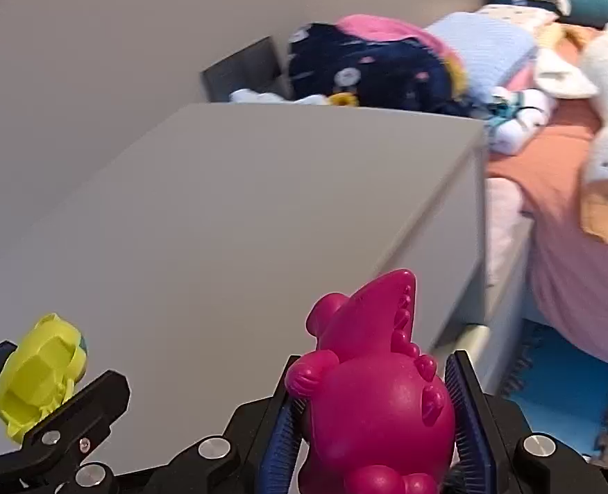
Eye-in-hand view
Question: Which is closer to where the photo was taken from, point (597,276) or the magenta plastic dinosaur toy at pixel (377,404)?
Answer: Looks like the magenta plastic dinosaur toy at pixel (377,404).

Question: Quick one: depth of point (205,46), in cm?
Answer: About 66.1 cm from the camera.

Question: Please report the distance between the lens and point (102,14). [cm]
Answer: It's 50.8 cm away.

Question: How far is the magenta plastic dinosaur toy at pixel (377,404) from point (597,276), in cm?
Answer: Estimated: 77.5 cm.

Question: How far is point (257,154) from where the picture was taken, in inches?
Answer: That's 17.5 in.

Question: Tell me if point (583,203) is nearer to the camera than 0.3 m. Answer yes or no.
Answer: no

